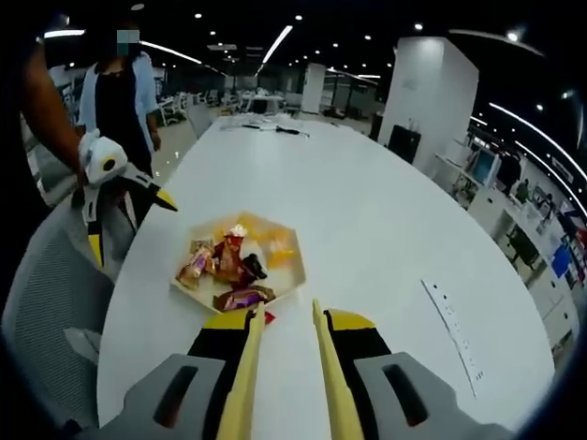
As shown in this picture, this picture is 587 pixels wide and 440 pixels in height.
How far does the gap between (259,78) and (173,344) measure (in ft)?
20.978

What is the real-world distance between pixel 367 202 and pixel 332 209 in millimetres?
131

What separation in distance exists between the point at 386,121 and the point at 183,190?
10.569ft

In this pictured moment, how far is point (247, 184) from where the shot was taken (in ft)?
1.739

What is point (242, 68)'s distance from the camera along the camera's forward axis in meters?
4.492

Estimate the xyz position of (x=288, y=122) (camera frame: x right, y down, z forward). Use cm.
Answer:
(-3.3, -73.3, 135.3)

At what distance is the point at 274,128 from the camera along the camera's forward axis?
110.3 cm

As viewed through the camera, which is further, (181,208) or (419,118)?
(419,118)

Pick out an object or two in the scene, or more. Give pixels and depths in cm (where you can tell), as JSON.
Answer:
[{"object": "red wrapper", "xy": [268, 315]}, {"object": "person", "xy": [121, 94]}, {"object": "grey mesh chair", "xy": [51, 295]}, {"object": "container", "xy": [293, 277], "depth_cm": 29.6}, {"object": "long paper strip", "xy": [451, 322]}]

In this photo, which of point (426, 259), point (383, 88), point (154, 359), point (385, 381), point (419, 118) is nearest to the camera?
point (385, 381)

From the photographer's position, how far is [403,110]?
2280mm

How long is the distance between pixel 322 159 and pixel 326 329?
765 mm

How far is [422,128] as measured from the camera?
2066 millimetres

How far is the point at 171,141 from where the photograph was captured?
3.466m

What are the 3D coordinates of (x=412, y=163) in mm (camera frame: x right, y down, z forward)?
(1679, -807, 2352)

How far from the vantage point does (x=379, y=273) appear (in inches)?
13.28

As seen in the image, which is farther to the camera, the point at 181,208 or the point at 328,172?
the point at 328,172

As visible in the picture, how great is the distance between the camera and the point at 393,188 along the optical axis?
66.4 cm
